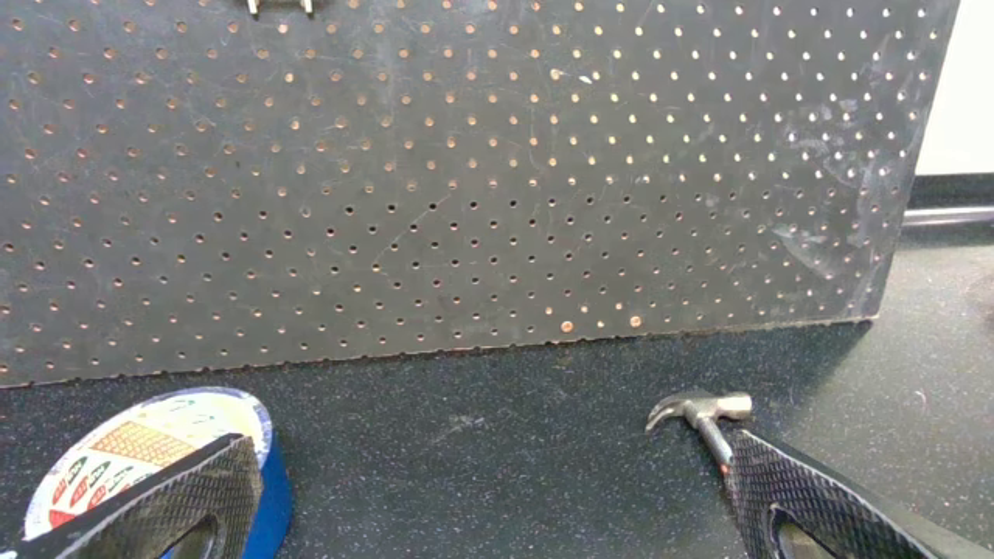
### If you were moving the tape roll at <163, 427> instead, would you move it left or right, as the camera sees it, to put it dead centre?
Right.

### To drag a cursor across this photo from the small hammer at <702, 406> to the tape roll at <163, 427>, which way would you move the mouse, left or right?
Left.

### To spot the small hammer at <702, 406> near the end of an edge-to-edge sweep of the photo, should the sweep begin at the right or left edge?
Left.

